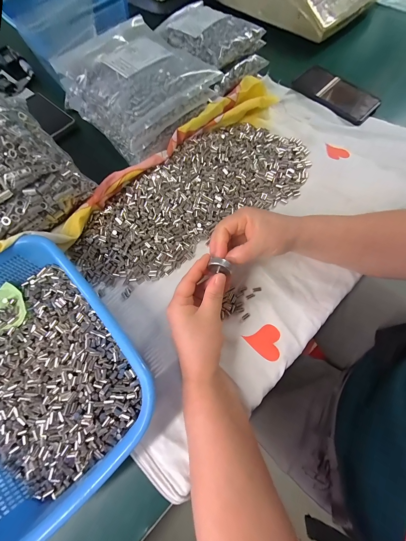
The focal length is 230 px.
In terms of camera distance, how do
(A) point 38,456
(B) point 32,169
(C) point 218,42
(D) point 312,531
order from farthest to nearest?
(C) point 218,42 > (D) point 312,531 > (B) point 32,169 > (A) point 38,456

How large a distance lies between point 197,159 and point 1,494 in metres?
0.49

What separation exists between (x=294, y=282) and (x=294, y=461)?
299mm

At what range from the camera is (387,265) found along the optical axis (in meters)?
0.28

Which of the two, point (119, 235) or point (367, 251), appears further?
point (119, 235)

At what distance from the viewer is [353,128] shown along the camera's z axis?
0.42 meters

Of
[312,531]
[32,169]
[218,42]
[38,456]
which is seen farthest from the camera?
[218,42]

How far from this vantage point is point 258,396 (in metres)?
0.27

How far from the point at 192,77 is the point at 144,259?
30.2 cm

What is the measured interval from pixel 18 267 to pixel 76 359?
0.532 feet

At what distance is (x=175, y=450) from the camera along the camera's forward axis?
25.2 cm

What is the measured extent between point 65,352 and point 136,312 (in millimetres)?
95

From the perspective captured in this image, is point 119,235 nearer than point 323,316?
No

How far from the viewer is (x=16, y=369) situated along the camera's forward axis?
0.908 feet

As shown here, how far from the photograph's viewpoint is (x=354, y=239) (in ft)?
0.87

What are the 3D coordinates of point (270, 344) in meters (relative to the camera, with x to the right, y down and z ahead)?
(0.087, 0.096, 0.291)

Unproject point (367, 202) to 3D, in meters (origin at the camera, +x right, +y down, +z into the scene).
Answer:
(0.267, -0.110, 0.367)

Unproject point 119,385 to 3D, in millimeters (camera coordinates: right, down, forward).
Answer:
(-96, 132, 258)

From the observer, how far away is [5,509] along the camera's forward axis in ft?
0.72

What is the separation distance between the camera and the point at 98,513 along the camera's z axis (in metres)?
0.24

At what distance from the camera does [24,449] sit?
0.24m

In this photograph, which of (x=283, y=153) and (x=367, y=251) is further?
(x=283, y=153)

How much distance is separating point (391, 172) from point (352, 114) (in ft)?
0.48
